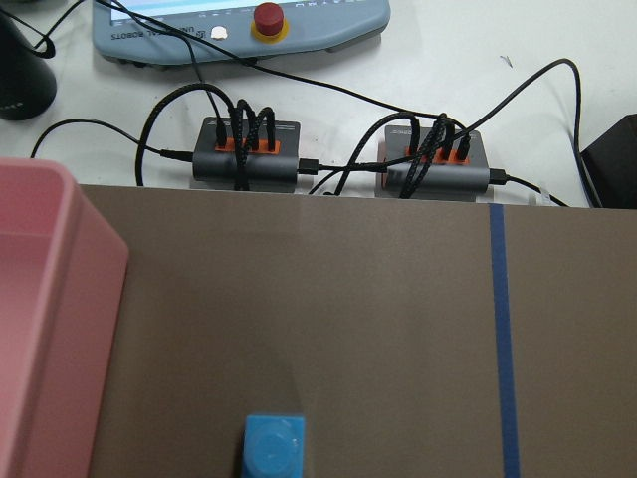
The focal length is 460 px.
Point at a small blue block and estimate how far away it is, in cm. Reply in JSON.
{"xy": [273, 440], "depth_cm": 22.6}
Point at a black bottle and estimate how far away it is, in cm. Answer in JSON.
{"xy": [27, 80], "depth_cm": 42.1}
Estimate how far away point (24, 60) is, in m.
0.407
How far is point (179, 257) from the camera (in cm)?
30.7
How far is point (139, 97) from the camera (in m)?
0.467
